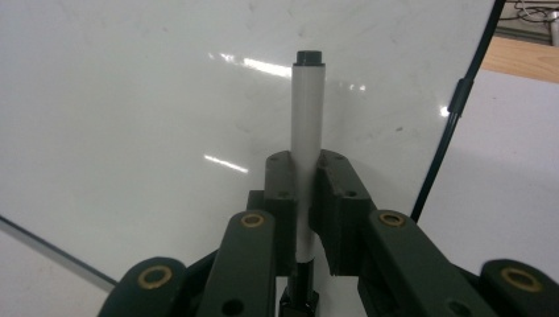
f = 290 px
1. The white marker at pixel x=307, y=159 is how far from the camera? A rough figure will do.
9 centimeters
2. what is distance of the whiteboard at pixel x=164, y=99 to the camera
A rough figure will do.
14 centimeters
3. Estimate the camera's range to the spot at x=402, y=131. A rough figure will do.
11 centimeters
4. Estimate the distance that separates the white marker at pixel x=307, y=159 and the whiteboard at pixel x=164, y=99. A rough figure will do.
9 centimeters
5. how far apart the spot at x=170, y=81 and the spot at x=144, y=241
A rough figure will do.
8 centimeters
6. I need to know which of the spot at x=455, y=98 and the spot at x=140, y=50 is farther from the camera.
The spot at x=140, y=50
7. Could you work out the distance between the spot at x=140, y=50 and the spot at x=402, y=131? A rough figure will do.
13 centimeters
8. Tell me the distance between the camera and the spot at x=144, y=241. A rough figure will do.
15 centimeters
